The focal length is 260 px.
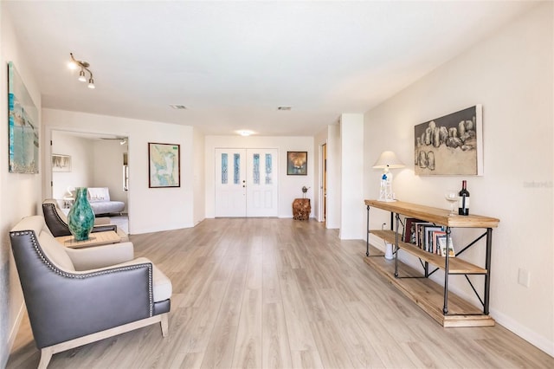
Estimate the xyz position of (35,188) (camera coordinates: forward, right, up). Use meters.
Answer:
(2.74, -2.55, -0.04)

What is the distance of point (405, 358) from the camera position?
1682 millimetres

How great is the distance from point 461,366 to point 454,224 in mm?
944

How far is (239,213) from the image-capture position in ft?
24.4

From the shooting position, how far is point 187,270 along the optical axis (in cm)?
321

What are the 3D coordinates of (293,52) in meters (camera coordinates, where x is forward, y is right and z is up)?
(2.38, 0.15, 1.20)

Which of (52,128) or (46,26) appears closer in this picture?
(46,26)

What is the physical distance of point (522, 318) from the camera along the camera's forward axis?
1.89m

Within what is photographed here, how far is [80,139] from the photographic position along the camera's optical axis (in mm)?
7480

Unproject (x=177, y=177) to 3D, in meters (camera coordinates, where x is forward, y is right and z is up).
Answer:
(5.73, -2.18, 0.16)

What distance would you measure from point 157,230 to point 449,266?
5125 millimetres

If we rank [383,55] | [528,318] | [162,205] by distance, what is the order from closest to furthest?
[528,318] → [383,55] → [162,205]

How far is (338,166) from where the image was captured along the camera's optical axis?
5.34 meters

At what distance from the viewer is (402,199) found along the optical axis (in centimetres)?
349

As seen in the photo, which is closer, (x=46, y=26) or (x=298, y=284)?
(x=46, y=26)

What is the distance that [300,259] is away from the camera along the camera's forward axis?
3.66 metres

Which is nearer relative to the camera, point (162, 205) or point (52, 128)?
point (52, 128)

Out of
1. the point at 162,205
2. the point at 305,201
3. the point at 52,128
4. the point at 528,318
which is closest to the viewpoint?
the point at 528,318

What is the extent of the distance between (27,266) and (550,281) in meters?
3.19

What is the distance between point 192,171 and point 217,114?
1.77m

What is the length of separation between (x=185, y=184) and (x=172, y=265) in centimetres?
276

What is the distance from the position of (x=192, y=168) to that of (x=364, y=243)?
3981 mm

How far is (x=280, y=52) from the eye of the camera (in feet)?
7.79
